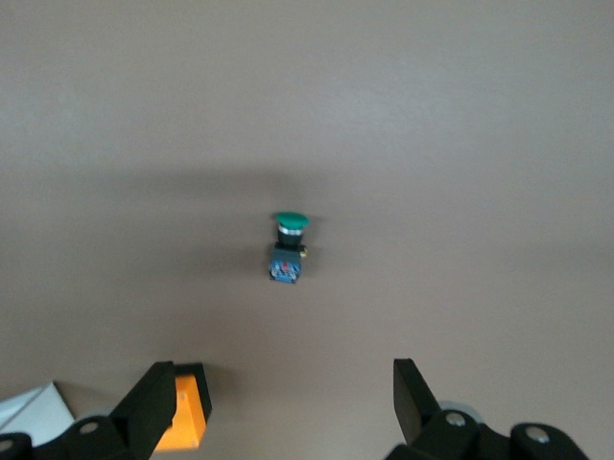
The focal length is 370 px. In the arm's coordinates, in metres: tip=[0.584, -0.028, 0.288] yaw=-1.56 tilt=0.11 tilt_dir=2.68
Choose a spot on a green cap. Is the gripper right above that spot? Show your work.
Green cap: pixel (293, 220)
Going straight down, the gripper lands at: (310, 229)
Gap right in the image ≈ -0.019 m
Gap up in the image ≈ 0.014 m
Image right, in the arm's axes = (cos(yaw), sin(yaw)) = (cos(-1.56), sin(-1.56)) = (0.011, -1.000)
Image up, in the arm's axes = (-sin(yaw), cos(yaw)) = (1.000, 0.011)
Move = gap right × image right + gap up × image up = -0.019 × (0.011, -1.000) + 0.014 × (1.000, 0.011) = (0.014, 0.019) m
Target = tip + move = (0.584, -0.028) + (0.014, 0.019) = (0.598, -0.009) m
Distance to move = √(0.014² + 0.019²) = 0.024 m
Lined up (within 0.02 m)? 0.024 ≥ 0.02, so no
